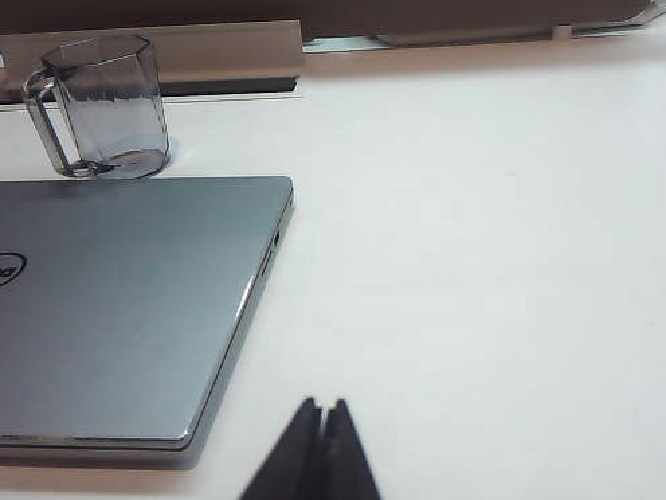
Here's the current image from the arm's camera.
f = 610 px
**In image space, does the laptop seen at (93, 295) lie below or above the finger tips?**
Above.

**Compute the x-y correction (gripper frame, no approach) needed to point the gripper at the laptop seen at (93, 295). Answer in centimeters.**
Left 15.8cm, then down 15.0cm.

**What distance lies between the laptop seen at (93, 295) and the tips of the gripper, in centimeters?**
Approximately 29.3cm.

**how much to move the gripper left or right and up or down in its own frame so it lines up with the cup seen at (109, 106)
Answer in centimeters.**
Left 20.7cm, then down 11.1cm.

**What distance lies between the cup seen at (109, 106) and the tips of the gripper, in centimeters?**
Approximately 43.2cm.

